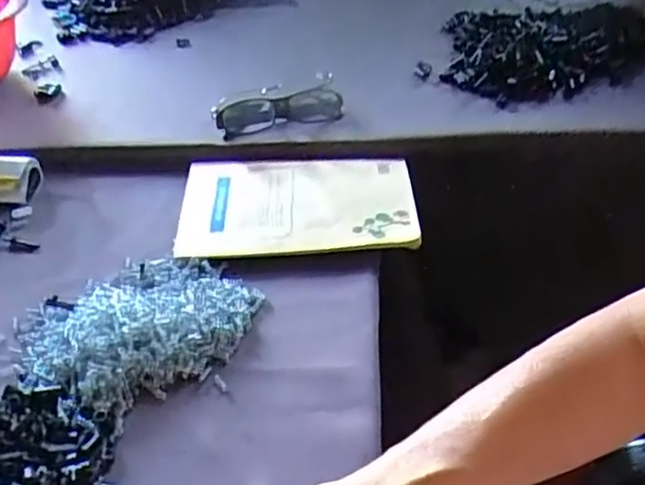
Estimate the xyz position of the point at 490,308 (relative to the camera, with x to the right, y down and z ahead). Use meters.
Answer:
(0.172, 0.068, 0.702)

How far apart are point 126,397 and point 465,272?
360 mm

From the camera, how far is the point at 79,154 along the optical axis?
707mm

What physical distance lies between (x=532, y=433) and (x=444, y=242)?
0.325 m

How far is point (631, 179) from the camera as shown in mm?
665

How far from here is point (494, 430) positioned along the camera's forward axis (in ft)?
1.159

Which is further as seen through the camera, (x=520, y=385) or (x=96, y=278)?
(x=96, y=278)

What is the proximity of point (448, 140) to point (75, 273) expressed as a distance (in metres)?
0.368

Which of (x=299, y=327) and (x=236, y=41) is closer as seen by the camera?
(x=299, y=327)

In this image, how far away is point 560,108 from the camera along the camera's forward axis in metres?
0.708

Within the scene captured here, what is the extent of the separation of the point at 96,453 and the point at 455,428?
0.237 meters

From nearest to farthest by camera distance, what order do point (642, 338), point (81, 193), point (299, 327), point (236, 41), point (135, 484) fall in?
point (642, 338) < point (135, 484) < point (299, 327) < point (81, 193) < point (236, 41)

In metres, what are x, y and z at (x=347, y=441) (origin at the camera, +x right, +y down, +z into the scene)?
(0.016, 0.133, 0.446)

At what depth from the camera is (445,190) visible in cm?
65.2

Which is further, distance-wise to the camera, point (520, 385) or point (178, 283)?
point (178, 283)

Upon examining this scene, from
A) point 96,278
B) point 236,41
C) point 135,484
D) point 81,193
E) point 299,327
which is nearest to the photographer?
point 135,484

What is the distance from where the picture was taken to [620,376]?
357 mm

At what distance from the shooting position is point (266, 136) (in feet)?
2.300

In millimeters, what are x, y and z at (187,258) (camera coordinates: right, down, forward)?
(-115, 14, 575)

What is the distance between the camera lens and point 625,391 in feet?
1.167

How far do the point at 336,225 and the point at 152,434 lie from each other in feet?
0.795

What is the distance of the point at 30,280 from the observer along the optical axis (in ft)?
1.932

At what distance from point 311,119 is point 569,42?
30.2 centimetres
